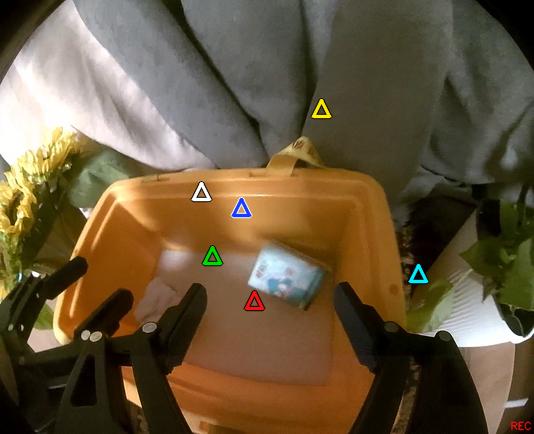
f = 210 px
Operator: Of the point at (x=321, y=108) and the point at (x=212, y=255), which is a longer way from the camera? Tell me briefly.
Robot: Farther: the point at (x=212, y=255)
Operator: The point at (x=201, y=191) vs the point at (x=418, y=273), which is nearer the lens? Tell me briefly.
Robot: That's the point at (x=201, y=191).
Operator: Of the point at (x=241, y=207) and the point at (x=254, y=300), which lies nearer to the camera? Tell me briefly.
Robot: The point at (x=241, y=207), by the look of it.
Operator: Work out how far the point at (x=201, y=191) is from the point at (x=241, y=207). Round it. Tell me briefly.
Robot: 4 cm or so.
